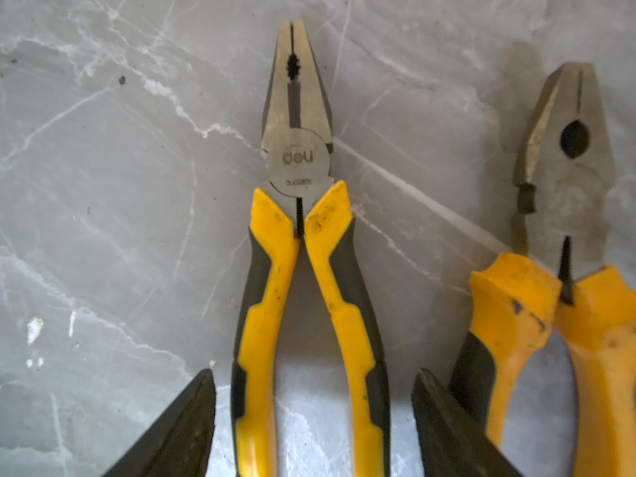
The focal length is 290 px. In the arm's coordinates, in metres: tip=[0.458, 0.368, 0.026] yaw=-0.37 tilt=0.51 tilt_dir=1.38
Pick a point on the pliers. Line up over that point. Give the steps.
Pliers: pixel (300, 208)
Spot straight below the gripper: (312, 367)
Error right in the image ≈ -0.003 m
Error up in the image ≈ 0.054 m
Image right, in the arm's axes = (cos(yaw), sin(yaw)) = (cos(-0.37), sin(-0.37)) = (0.932, -0.362)
Image up, in the arm's axes = (-sin(yaw), cos(yaw)) = (0.362, 0.932)
Move = error right × image right + error up × image up = -0.003 × (0.932, -0.362) + 0.054 × (0.362, 0.932) = (0.017, 0.051) m
Goal = tip + move = (0.458, 0.368) + (0.017, 0.051) = (0.475, 0.419) m
Length of the move = √(0.017² + 0.051²) = 0.054 m
Already lined up (within 0.02 m)? 0.054 ≥ 0.02, so no
